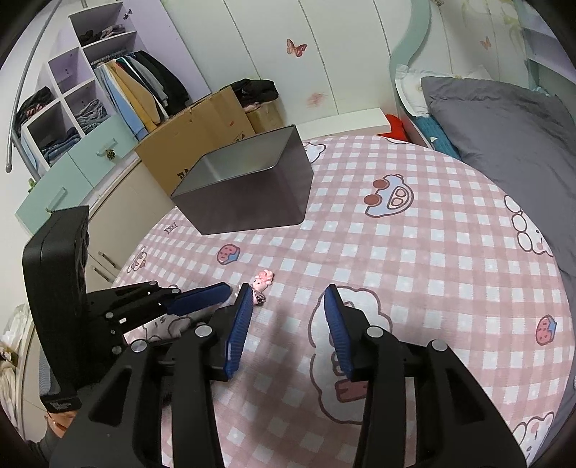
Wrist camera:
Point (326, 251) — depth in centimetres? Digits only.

18.5

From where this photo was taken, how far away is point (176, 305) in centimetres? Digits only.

15.2

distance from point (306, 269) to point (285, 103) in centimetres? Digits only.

134.8

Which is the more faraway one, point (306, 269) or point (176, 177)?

point (176, 177)

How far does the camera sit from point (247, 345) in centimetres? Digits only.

15.2

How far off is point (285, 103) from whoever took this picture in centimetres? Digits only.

122.7

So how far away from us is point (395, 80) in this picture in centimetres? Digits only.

92.3

